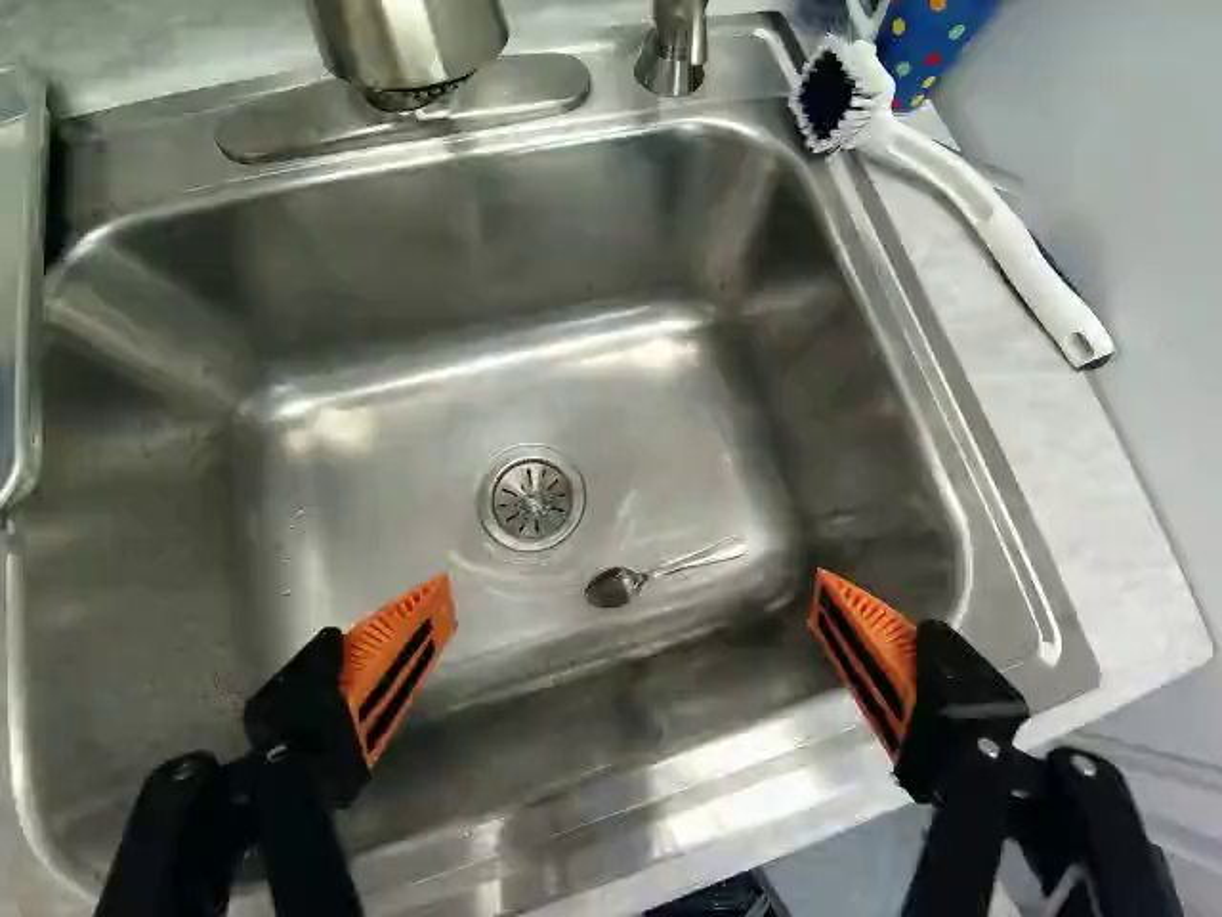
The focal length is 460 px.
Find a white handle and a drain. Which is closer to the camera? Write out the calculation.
White handle: pixel (892, 142), depth ≈ 32.8 cm
Drain: pixel (531, 497), depth ≈ 47.1 cm
Compare the depths: 32.8 < 47.1
Answer: white handle
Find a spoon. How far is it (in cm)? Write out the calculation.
Pixel: (617, 583)
Opposite edges: (587, 594), (739, 556)
Apparent size = sqrt((739 - 587)^2 + (594 - 556)^2) = 157 px
Actual size ≈ 15.8 cm
Depth = focal length * actual size / apparent size = 460 * 15.8 / 157 = 46.3 cm
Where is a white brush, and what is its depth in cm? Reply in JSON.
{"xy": [842, 96], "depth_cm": 30.3}
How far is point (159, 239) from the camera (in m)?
0.30
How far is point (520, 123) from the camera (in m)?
0.33
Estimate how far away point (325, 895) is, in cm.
7.8
